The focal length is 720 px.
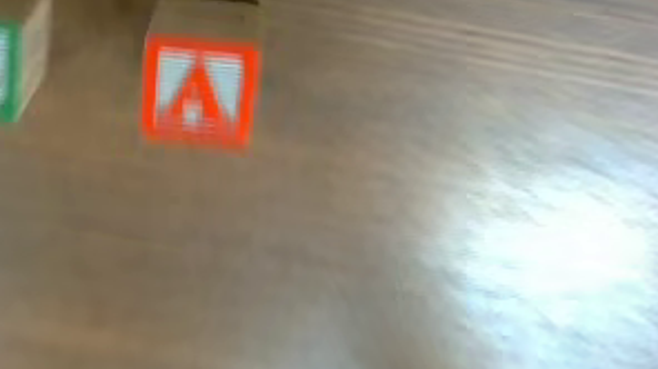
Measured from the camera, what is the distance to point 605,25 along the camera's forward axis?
0.713 ft

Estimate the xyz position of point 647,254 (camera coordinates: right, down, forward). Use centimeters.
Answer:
(10.4, 2.4, 26.6)

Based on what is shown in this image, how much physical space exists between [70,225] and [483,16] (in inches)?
5.81

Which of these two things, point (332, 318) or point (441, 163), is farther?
point (332, 318)

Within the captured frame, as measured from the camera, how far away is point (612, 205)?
0.25 meters

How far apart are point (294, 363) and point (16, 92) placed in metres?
0.16

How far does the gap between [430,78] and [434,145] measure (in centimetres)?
2.3

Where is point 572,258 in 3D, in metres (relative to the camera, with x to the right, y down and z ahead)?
(0.080, 0.025, 0.265)

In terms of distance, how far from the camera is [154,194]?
0.777 ft

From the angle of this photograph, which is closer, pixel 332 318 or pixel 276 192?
pixel 276 192

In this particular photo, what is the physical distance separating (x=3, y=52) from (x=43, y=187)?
0.07 metres

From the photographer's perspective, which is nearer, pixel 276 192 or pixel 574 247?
pixel 276 192

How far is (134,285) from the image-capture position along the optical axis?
260 millimetres

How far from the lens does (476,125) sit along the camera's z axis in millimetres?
231

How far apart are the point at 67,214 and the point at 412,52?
0.12m

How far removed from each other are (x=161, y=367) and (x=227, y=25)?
0.514 ft

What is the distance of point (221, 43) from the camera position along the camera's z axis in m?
0.18

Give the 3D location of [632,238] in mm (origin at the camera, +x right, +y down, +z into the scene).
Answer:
(97, 18, 262)

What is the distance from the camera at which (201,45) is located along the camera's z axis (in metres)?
0.18

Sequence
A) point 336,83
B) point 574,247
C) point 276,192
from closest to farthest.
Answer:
point 336,83 → point 276,192 → point 574,247

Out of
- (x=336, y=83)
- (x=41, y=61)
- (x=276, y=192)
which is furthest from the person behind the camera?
(x=276, y=192)

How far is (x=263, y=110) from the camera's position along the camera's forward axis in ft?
0.73

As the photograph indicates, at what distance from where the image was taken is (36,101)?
0.21 meters
